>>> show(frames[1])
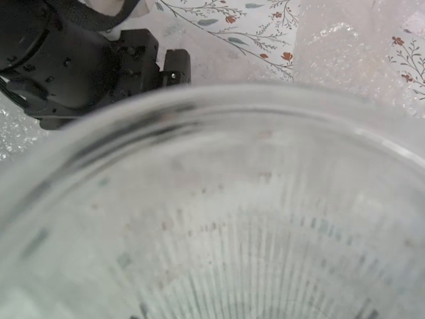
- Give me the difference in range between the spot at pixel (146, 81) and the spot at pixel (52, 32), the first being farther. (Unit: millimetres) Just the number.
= 47
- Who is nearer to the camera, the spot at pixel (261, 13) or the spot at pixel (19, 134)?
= spot at pixel (19, 134)
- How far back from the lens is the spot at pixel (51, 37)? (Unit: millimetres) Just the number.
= 178
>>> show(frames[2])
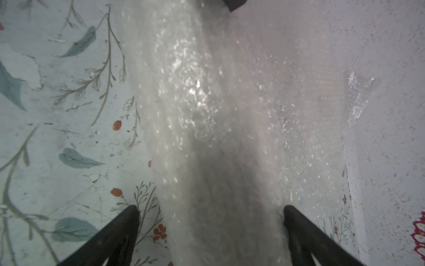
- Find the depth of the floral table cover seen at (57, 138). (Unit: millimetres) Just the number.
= 104
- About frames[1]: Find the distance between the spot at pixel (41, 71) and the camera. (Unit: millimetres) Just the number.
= 186
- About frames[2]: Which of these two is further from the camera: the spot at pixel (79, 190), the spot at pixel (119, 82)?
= spot at pixel (119, 82)
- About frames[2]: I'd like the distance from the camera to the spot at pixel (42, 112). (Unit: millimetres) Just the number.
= 102
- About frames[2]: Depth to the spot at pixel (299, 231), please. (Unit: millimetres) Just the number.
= 79
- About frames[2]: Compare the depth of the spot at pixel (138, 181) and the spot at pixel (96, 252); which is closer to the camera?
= spot at pixel (96, 252)
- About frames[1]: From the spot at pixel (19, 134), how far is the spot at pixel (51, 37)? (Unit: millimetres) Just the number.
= 210
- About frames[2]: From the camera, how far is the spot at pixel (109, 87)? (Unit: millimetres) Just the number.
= 123
